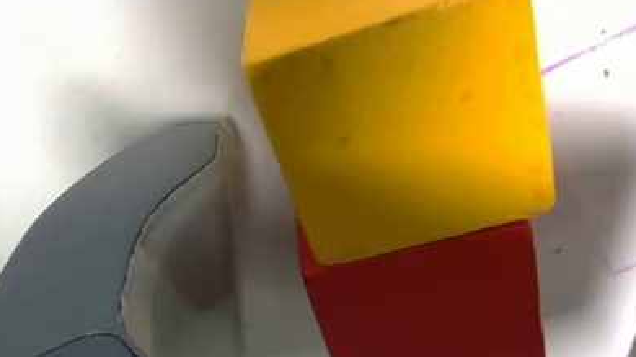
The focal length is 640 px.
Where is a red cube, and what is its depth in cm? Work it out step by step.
Position in the image: (426, 302)
Edges: (314, 310), (539, 308)
Span in the image = √((539 - 314)² + (310 - 308)²) = 225 px
Real span ≈ 4.1 cm
Distance = focal length · real span / span in the image = 640 · 4.1 / 225 = 11.7 cm
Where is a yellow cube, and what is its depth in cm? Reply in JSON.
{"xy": [398, 92], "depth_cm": 9.3}
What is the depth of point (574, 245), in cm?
15.4
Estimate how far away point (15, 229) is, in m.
0.16
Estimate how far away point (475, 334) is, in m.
0.12
